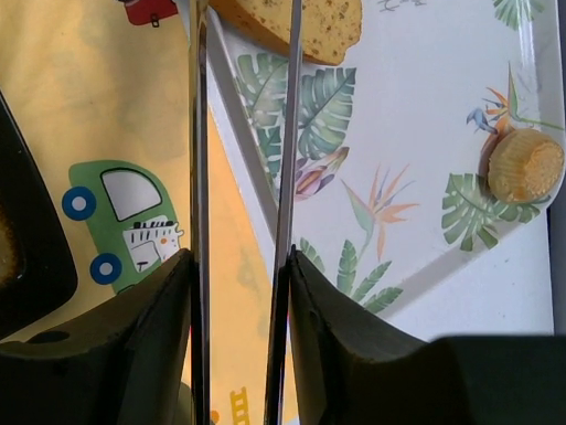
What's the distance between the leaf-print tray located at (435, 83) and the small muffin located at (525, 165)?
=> approximately 102 mm
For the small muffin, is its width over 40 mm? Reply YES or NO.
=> YES
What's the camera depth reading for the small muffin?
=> approximately 350 mm
